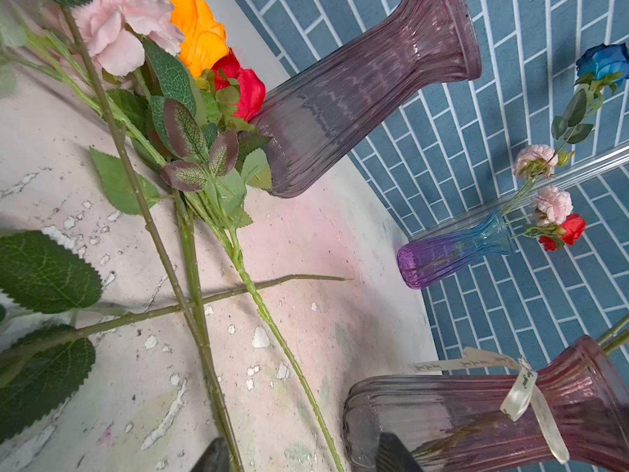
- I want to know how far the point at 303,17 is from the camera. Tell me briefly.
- Roughly 52.1 cm.
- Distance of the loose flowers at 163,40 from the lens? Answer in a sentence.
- It's roughly 21.3 cm from the lens.
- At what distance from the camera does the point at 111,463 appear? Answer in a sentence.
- Its depth is about 12.9 cm.
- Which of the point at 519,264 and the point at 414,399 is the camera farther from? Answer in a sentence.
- The point at 519,264, it's more distant.
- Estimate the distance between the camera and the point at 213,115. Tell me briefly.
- Around 26.2 cm.
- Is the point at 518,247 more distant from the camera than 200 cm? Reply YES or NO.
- NO
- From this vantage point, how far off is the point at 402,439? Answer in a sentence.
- It's about 25.7 cm away.
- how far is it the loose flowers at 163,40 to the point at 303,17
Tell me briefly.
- Estimated: 37.7 cm.
